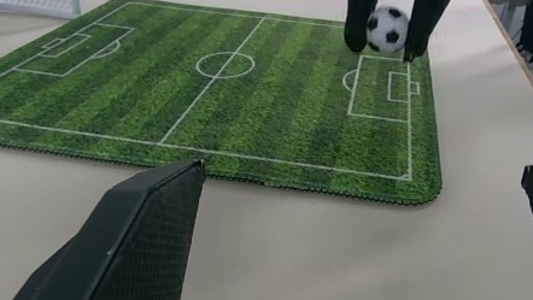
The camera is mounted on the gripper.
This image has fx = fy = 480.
(1) Planning a pinch grasp: is the soccer ball narrower than the 10 mm finger gap?
Solution: No
(2) Depth to the soccer ball, please. Answer in a sentence.
Solution: I'd estimate 252 mm.
